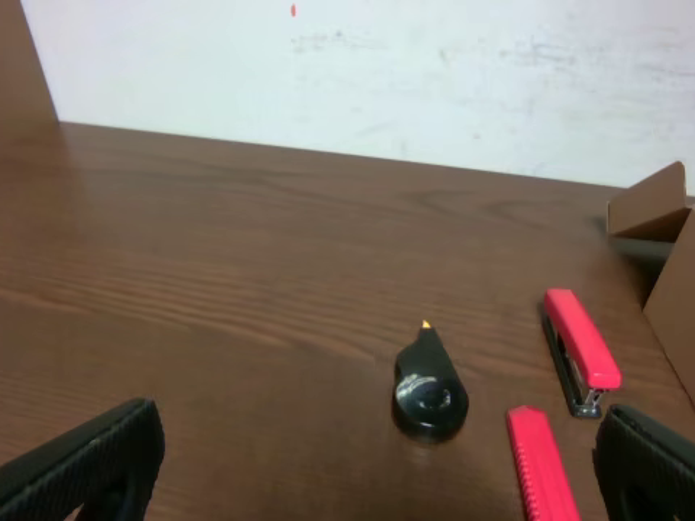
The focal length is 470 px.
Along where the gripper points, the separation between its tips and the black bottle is 5.7 inches.
